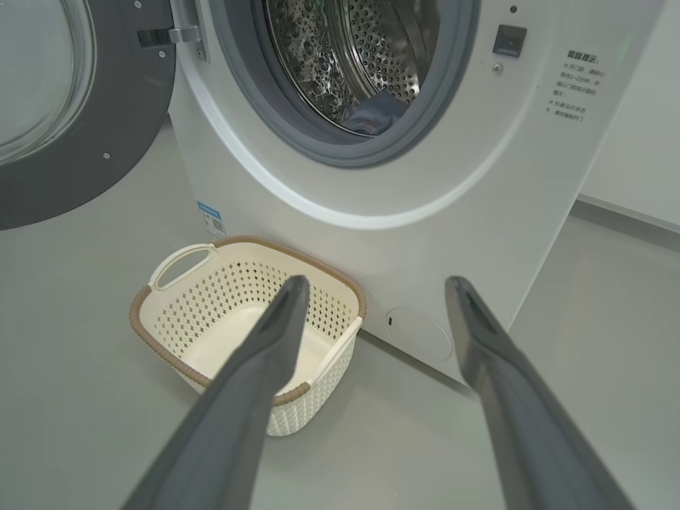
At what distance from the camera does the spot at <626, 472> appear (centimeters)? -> 39 cm
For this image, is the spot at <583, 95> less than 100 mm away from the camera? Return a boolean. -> False
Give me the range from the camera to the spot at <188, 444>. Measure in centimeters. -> 6 cm
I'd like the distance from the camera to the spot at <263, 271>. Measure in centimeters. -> 55 cm
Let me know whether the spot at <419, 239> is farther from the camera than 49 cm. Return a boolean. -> False
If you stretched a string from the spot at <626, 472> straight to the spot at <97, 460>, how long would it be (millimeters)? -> 657 mm
